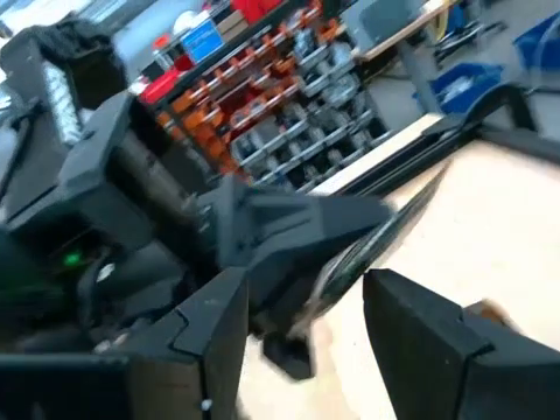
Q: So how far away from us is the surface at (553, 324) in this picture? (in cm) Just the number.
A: 28.8
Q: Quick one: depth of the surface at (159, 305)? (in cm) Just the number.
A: 16.0
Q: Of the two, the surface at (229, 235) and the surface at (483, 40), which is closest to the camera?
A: surface at (229, 235)
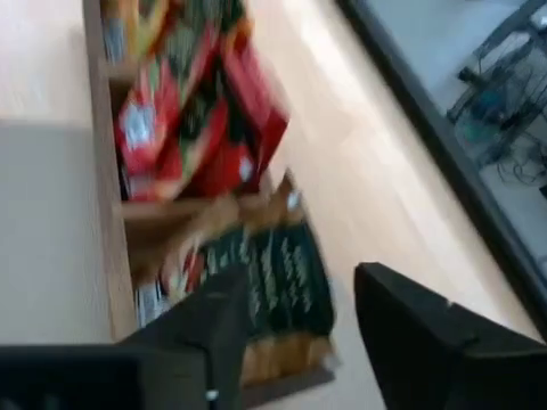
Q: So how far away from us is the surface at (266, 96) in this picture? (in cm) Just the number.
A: 15.6
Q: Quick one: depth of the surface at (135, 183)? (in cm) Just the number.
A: 15.6
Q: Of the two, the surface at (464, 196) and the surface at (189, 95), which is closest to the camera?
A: surface at (189, 95)
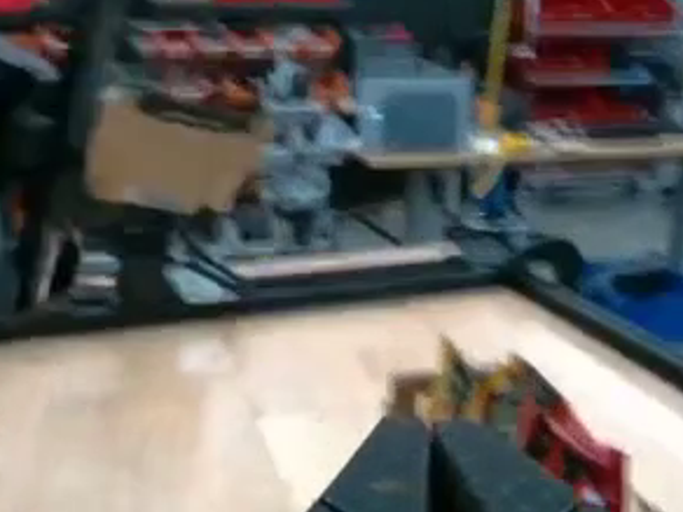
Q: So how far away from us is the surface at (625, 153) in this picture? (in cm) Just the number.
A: 259.4
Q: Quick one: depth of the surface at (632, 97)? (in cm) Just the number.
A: 357.7
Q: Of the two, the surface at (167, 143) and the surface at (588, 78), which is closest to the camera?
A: surface at (167, 143)
